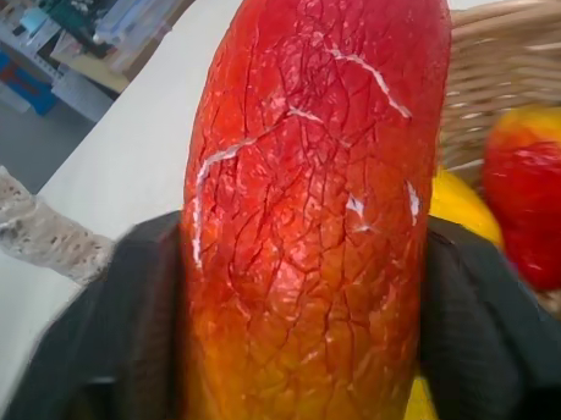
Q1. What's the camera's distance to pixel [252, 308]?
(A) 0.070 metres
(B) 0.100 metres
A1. (A)

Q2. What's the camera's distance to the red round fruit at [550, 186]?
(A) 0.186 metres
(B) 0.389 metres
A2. (A)

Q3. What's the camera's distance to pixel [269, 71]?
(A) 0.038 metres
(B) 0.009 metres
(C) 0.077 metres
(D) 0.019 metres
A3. (C)

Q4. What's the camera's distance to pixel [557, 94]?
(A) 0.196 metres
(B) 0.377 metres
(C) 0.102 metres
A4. (A)

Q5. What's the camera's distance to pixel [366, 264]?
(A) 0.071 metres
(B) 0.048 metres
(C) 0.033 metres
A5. (A)

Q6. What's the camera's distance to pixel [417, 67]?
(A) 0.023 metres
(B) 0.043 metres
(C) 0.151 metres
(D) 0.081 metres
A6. (D)

